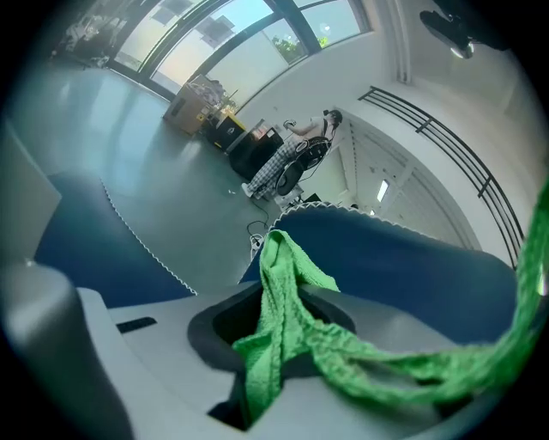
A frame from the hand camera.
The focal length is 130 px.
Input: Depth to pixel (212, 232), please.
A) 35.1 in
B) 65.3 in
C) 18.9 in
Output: A)
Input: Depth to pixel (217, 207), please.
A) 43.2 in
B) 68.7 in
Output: A)
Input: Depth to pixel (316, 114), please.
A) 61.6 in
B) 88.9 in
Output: B)
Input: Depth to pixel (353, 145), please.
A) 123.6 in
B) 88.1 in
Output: A)
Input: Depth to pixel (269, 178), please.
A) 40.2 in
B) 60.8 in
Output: B)
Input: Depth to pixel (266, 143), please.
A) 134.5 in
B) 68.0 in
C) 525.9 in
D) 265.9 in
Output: B)
